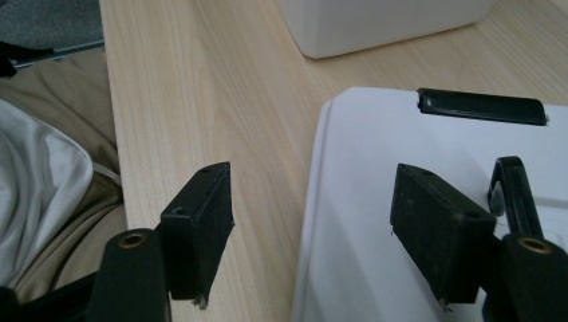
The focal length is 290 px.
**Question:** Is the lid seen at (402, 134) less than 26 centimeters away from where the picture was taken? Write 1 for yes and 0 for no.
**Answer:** 1

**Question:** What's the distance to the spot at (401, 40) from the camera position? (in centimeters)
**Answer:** 22.5 centimeters

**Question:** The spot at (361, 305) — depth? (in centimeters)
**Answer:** 12.6 centimeters

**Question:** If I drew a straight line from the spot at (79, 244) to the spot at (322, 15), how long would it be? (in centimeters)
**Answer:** 26.6 centimeters

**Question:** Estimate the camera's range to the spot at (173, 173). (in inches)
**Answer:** 7.3 inches

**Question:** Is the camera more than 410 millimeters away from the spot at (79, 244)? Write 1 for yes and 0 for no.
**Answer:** 0

